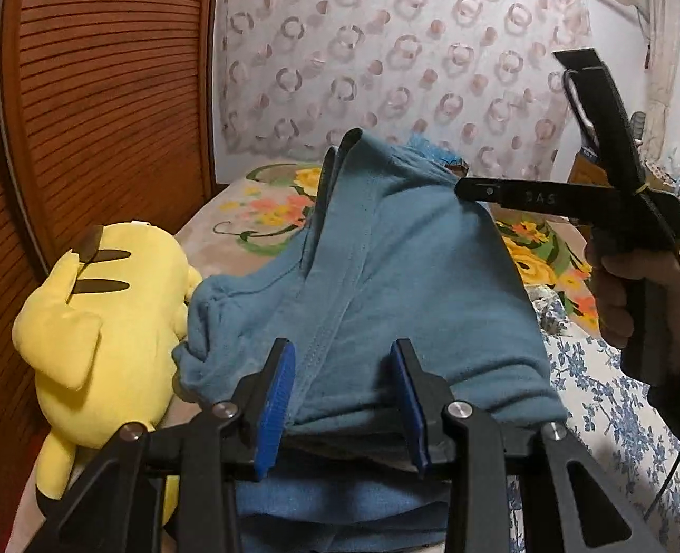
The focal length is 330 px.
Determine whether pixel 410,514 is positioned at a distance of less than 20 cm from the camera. yes
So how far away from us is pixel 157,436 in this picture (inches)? Looks like 2.7 in.
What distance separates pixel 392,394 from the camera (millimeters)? Around 111 mm.
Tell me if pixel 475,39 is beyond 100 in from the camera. no
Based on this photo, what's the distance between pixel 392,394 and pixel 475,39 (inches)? The distance is about 78.1 in.
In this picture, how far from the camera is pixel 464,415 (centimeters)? I'd estimate 7.3 cm.
